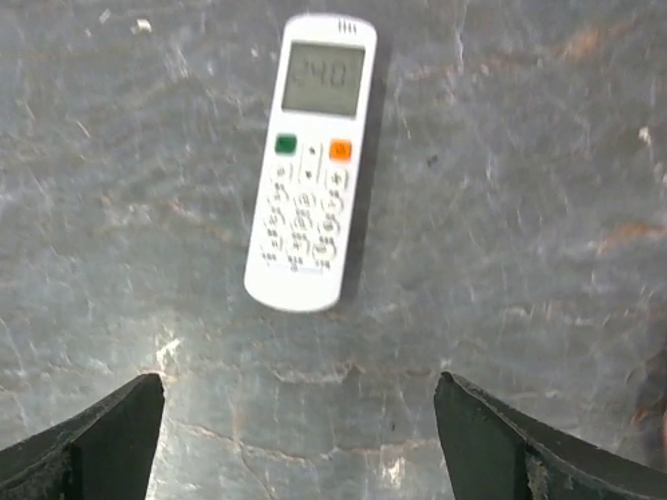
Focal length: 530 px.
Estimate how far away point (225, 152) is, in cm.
27.4
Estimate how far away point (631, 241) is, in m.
0.25
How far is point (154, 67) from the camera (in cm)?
28.1
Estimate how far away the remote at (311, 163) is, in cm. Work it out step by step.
True size ≈ 4.5 cm
Opposite edges: (265, 156), (357, 170)
Size in the image = sqrt((357 - 265)^2 + (170 - 156)^2) = 93 px
Distance from the camera = focal length * true size / size in the image = 530 * 4.5 / 93 = 25.6 cm
